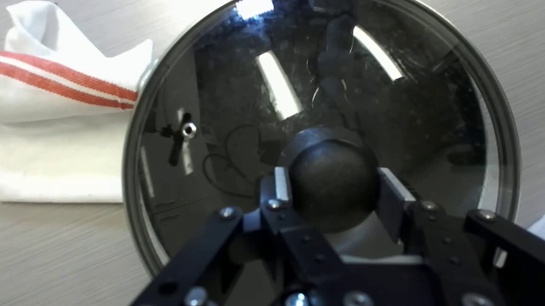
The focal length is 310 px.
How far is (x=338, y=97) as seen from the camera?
0.187 metres

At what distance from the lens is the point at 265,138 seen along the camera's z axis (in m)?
0.189

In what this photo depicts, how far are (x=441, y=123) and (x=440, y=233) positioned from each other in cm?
11.6

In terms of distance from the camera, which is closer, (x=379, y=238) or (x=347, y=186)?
(x=347, y=186)

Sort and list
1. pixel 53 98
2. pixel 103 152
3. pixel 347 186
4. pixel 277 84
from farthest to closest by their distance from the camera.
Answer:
pixel 103 152, pixel 53 98, pixel 277 84, pixel 347 186

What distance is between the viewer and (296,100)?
0.613 feet

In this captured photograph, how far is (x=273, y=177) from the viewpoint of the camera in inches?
6.28

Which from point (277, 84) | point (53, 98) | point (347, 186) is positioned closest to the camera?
point (347, 186)

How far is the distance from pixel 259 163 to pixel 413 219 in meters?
0.095

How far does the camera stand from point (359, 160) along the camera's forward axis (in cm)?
15.1

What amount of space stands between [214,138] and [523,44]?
0.349m

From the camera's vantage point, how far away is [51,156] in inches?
11.43

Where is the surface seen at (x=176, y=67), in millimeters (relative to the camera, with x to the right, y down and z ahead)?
(-58, -53, 191)

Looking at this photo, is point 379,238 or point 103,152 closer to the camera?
point 379,238

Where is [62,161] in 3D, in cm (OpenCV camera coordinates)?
(-19.4, 0.7, 29.1)

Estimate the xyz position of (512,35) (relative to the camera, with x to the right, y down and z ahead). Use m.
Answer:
(0.253, -0.125, 0.330)

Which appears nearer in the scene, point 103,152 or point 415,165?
point 415,165

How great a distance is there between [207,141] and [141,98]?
4.9cm

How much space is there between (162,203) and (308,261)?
0.445 feet

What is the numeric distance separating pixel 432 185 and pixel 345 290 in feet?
0.496

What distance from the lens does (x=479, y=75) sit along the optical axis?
0.626ft

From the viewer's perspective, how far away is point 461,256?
9.1 cm

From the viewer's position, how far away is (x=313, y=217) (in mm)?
151
